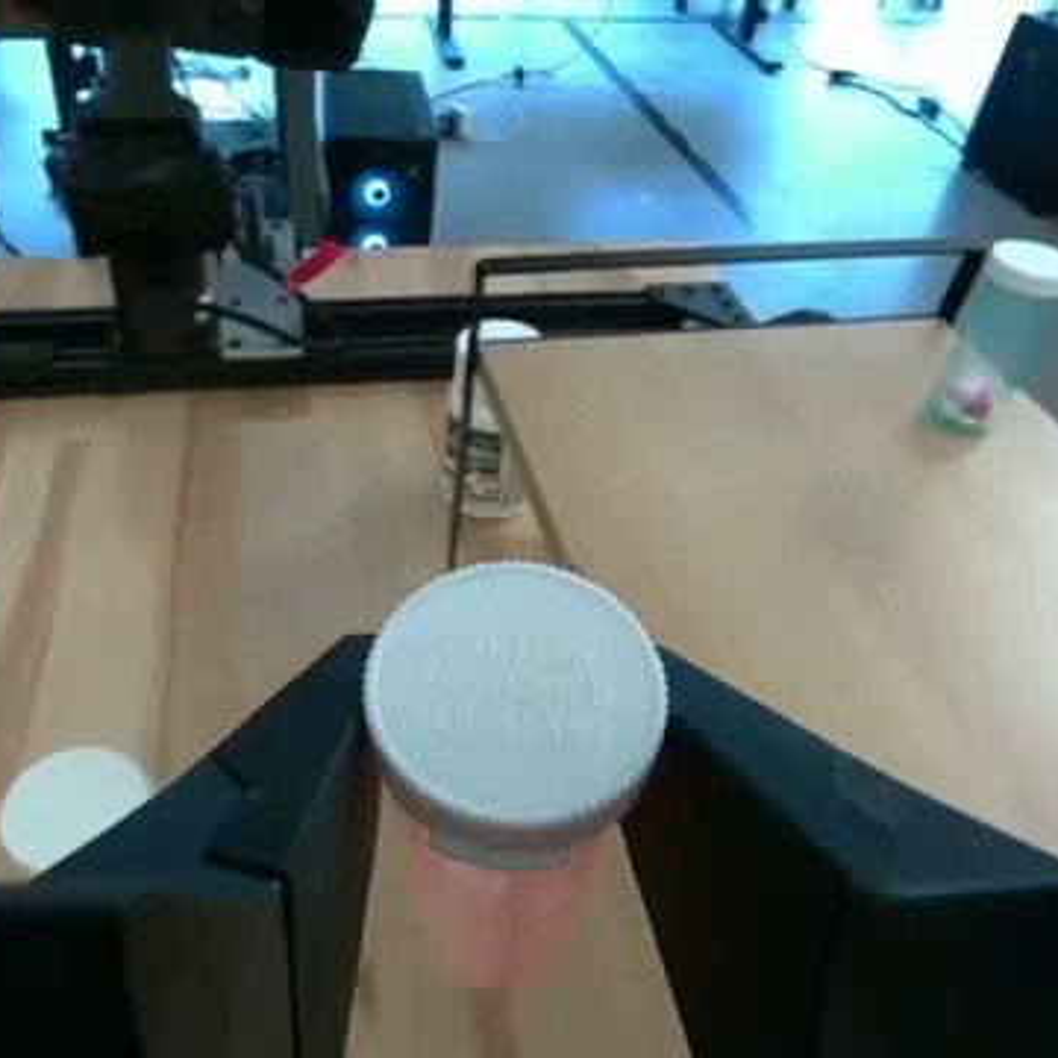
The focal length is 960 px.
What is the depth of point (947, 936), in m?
0.048
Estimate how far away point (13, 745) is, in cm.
38.1
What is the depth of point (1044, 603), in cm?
26.3
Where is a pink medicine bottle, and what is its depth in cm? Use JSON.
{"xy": [509, 671], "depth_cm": 8.3}
